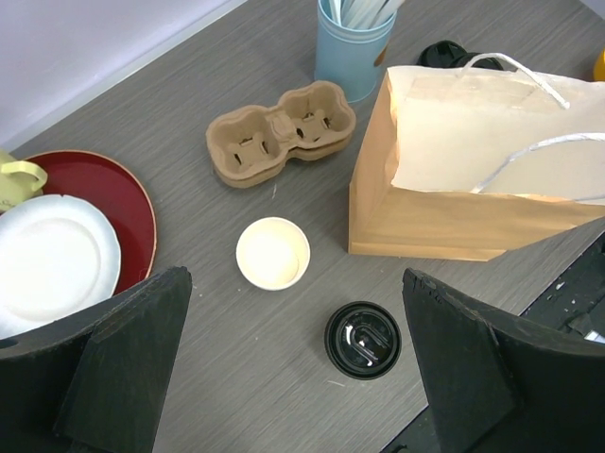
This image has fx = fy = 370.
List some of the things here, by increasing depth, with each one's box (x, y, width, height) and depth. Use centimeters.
1. brown paper bag: [349, 54, 256, 206], 31.2 cm
2. black plastic cup lid: [324, 302, 77, 77], 41.9 cm
3. white paper cup: [236, 217, 74, 74], 44.9 cm
4. yellow mug: [0, 150, 47, 62], 50.4 cm
5. white plate: [0, 194, 121, 145], 52.5 cm
6. blue bucket: [315, 0, 81, 103], 52.6 cm
7. cardboard cup carrier: [206, 81, 149, 107], 56.2 cm
8. red round tray: [28, 150, 129, 144], 57.3 cm

